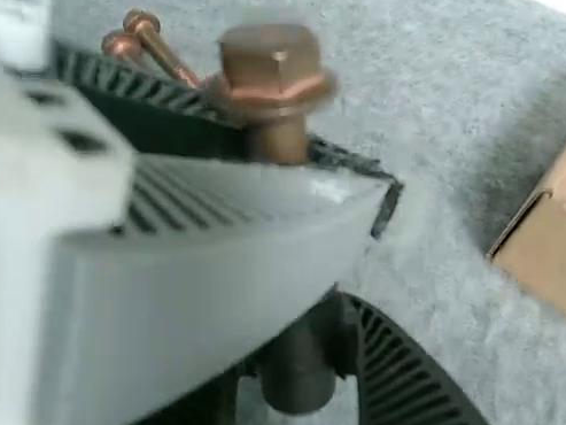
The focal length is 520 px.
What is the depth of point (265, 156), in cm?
10.4
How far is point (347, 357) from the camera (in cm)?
11.3
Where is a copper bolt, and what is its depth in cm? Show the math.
Location: (273, 80)
Edge pixels: (250, 154), (289, 24)
Apparent size = √((289 − 250)² + (154 − 24)²) = 136 px
Physical size ≈ 2.6 cm
Depth = focal length × physical size / apparent size = 520 × 2.6 / 136 = 9.9 cm
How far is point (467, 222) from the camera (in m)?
0.246
